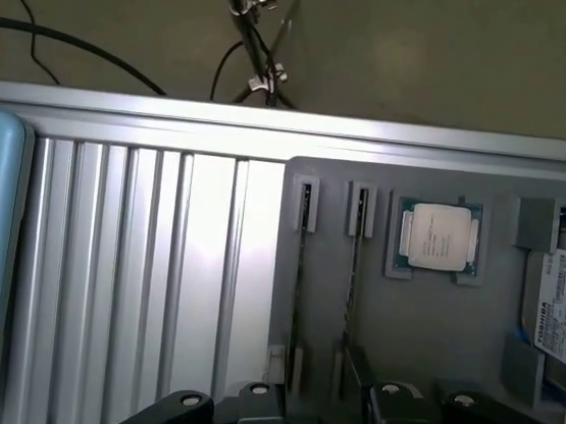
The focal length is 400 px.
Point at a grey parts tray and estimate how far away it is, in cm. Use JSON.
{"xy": [449, 347], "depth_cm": 27.4}
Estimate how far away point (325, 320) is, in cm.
27.6
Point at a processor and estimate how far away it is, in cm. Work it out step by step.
Location: (440, 236)
Opposite edges: (400, 232), (479, 240)
Apparent size = √((479 − 400)² + (240 − 232)²) = 79 px
Actual size ≈ 5.1 cm
Depth = focal length × actual size ÷ apparent size = 400 × 5.1 ÷ 79 = 25.8 cm
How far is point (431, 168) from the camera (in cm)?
27.4
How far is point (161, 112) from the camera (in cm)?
28.7
